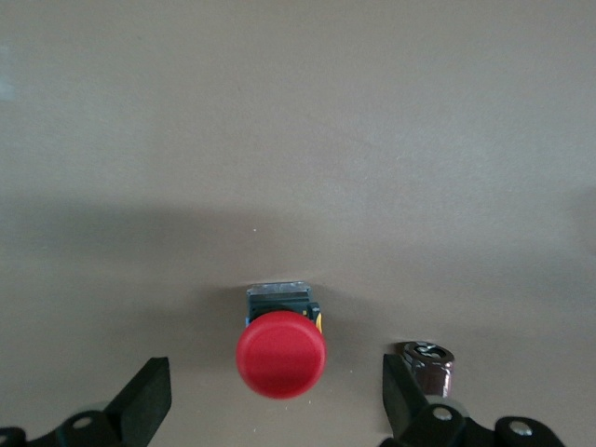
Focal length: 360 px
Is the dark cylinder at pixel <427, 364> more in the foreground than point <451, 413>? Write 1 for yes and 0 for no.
0

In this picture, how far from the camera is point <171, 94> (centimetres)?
Approximately 20.6 centimetres.

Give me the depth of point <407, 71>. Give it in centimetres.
Approximately 21.5 centimetres.

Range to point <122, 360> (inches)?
Approximately 8.5 inches.

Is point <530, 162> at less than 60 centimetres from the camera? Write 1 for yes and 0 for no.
1

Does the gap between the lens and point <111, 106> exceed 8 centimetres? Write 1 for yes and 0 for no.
1

